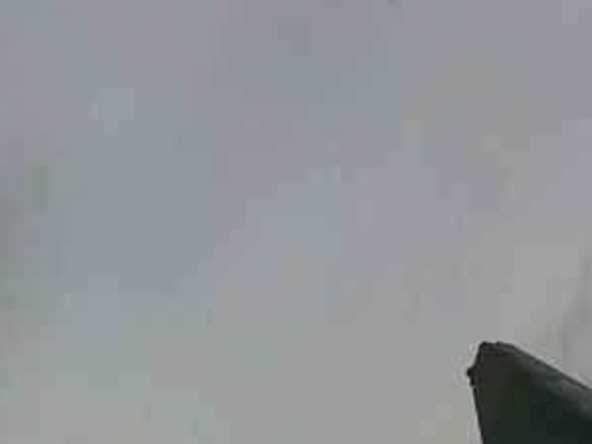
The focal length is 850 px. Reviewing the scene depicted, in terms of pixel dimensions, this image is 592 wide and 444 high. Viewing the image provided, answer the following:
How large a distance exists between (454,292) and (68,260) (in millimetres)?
144

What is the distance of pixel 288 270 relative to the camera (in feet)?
1.042

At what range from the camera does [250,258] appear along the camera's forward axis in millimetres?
317

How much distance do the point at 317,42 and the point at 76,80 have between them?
0.333 feet

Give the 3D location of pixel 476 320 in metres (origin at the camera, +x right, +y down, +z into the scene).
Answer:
(0.066, 0.037, 0.322)

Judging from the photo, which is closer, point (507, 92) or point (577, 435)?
point (577, 435)

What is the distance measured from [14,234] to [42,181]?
0.024 metres

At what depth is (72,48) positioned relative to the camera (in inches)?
13.49

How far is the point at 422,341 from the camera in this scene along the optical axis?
1.032 ft

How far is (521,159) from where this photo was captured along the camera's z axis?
354 millimetres

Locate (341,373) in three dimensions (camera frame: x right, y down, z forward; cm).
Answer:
(1.6, 5.4, 30.4)

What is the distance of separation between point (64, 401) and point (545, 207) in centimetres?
20.0

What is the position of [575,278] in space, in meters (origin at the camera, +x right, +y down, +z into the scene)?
(0.107, 0.022, 0.336)

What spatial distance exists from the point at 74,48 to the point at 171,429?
15.9 centimetres

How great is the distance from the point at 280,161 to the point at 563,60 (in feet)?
0.448

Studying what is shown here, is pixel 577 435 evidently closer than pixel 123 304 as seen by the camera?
Yes

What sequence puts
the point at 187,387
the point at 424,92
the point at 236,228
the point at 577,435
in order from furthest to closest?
the point at 424,92, the point at 236,228, the point at 187,387, the point at 577,435

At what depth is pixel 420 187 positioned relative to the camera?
0.341 m

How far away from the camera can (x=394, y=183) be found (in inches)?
13.39

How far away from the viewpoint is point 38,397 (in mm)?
283

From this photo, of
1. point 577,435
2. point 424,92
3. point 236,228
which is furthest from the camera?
point 424,92

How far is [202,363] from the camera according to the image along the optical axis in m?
0.298

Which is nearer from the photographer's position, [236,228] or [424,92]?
[236,228]
